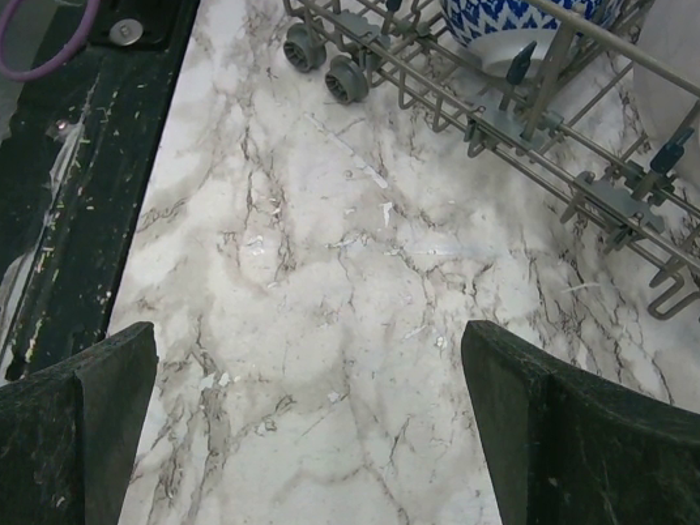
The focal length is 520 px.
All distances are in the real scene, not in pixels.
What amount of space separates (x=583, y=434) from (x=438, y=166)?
30.2cm

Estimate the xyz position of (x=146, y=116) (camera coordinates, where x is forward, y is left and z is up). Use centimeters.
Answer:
(39.8, 16.0, 11.4)

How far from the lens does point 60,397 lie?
0.305 ft

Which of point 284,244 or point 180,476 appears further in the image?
point 284,244

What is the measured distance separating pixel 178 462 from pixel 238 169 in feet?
0.664

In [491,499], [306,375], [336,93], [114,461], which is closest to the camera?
[114,461]

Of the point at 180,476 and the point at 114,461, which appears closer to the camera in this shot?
the point at 114,461

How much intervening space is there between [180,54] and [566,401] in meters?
0.430

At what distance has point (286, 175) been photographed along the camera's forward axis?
1.214 ft

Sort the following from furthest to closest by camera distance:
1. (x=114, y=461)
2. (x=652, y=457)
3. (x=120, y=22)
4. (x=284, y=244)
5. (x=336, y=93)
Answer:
(x=120, y=22) > (x=336, y=93) > (x=284, y=244) > (x=114, y=461) > (x=652, y=457)

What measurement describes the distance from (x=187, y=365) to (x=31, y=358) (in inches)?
4.11

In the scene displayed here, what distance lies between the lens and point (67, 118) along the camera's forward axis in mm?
398

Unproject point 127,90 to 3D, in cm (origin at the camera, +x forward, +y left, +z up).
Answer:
(41.0, 18.1, 13.9)

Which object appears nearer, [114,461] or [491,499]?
[114,461]

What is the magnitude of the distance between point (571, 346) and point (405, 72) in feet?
0.653

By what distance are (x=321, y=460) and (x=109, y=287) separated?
18.2 centimetres

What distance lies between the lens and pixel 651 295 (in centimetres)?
32.3

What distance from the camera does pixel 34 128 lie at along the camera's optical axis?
0.396 meters

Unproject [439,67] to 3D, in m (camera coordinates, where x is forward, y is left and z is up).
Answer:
(0.402, -0.069, 0.152)

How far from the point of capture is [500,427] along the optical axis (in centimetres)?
11.9

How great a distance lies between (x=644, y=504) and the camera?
67 millimetres

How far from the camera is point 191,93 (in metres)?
0.406

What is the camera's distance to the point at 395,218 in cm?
35.2
